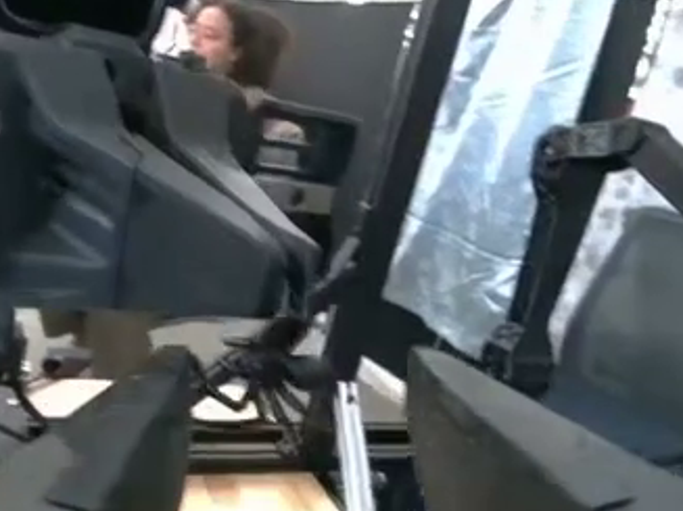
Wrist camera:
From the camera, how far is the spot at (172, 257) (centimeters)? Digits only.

12.6

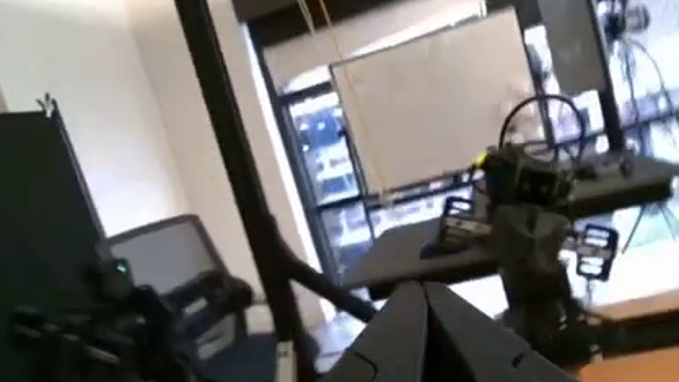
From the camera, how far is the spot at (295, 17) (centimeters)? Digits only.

378.7

